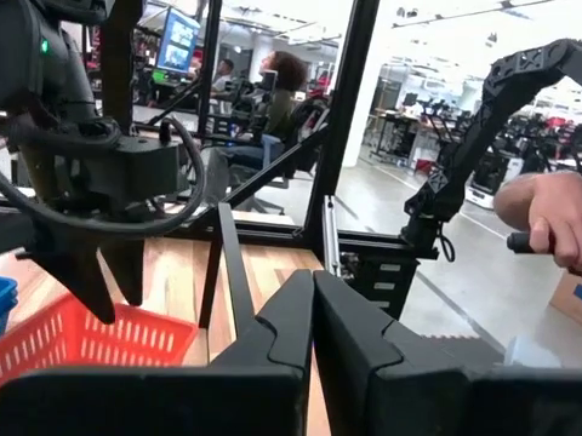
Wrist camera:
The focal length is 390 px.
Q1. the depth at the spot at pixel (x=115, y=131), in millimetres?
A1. 222 mm.

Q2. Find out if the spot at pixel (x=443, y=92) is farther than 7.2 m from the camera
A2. No.

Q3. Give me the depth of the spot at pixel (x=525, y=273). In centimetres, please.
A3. 344.9 cm.

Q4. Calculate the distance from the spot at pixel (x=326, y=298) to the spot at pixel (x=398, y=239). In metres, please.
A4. 0.803 m.

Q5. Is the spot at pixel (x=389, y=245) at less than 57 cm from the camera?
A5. No.

